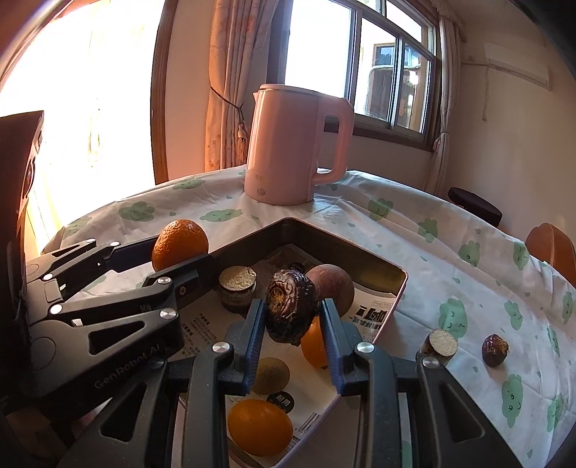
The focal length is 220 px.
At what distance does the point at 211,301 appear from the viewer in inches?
7.68

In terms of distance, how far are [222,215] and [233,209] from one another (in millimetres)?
25

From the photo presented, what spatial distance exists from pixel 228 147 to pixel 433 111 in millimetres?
2031

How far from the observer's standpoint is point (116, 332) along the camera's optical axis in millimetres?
60

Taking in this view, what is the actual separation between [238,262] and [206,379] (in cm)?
16.6

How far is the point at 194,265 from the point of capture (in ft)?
0.412

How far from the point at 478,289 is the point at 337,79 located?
1.440 meters

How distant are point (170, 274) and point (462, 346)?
26.2 cm

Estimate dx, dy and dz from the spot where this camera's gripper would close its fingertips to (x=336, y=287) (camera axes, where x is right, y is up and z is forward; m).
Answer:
(0.034, 0.006, 0.036)

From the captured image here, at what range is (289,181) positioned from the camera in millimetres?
376

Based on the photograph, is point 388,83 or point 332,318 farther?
point 388,83

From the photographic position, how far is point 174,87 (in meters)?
0.667

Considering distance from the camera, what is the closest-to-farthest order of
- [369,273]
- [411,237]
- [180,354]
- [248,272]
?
[180,354] < [248,272] < [369,273] < [411,237]

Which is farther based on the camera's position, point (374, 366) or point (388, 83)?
point (388, 83)

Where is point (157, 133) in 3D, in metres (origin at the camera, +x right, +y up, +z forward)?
(-0.595, 0.514, 0.756)

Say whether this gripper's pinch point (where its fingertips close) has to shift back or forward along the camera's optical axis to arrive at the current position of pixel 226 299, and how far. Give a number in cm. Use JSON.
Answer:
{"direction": "forward", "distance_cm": 5.0}

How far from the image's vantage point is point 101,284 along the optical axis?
0.613ft

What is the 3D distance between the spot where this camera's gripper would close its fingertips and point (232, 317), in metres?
0.079

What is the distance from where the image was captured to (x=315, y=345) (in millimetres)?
141

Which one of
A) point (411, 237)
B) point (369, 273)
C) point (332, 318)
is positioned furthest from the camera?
point (411, 237)

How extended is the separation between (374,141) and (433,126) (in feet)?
3.079

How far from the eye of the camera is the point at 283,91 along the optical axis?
29.2 cm

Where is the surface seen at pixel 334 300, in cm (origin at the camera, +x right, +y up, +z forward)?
(3.4, -4.0, 16.2)

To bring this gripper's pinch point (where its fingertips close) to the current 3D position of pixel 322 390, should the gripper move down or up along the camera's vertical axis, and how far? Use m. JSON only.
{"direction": "down", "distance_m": 0.065}

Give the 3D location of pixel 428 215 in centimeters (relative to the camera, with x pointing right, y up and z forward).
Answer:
(24.9, 5.9, 34.2)

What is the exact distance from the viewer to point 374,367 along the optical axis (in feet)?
0.212

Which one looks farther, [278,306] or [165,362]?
[278,306]
